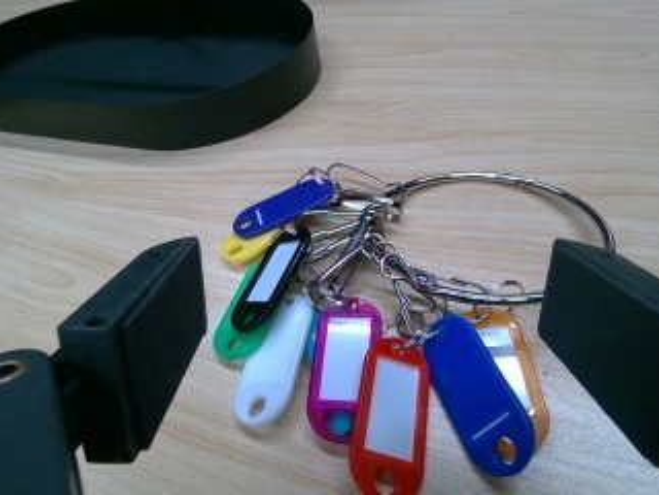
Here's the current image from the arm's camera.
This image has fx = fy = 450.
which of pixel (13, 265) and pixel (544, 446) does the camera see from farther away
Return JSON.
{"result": "pixel (13, 265)"}

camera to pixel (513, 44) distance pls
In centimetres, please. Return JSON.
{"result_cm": 28.4}

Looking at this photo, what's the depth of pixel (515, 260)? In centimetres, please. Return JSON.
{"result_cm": 16.8}

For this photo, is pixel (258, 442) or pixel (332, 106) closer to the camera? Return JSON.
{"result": "pixel (258, 442)"}

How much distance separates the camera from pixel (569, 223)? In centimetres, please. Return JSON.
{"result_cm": 17.6}

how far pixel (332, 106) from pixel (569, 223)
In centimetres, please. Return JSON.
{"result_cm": 14.8}

